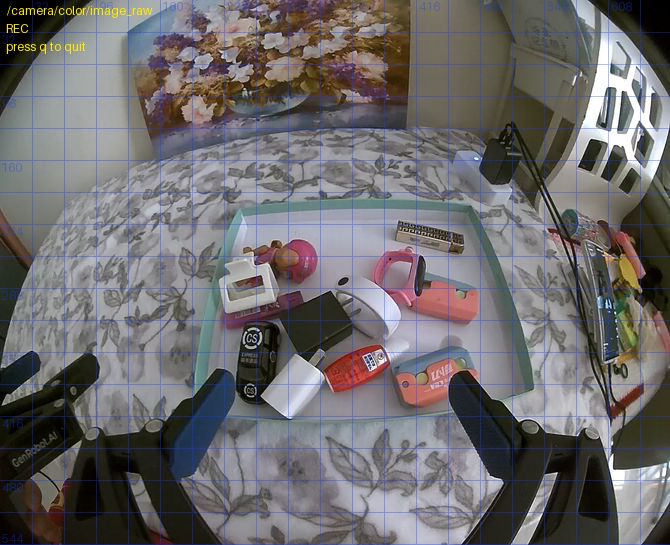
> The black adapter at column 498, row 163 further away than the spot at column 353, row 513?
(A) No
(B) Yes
B
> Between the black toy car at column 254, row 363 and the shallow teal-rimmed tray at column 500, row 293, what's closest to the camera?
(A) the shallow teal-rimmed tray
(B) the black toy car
B
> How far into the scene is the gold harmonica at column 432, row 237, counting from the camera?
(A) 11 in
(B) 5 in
A
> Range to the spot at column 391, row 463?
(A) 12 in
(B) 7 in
B
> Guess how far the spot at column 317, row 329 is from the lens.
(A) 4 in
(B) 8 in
B
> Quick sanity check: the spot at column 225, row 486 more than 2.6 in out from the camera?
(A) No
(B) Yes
B
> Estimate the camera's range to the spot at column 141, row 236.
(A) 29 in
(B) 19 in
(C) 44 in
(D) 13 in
D
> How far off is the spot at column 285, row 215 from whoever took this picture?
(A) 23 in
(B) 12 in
B
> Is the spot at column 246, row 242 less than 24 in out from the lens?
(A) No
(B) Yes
B
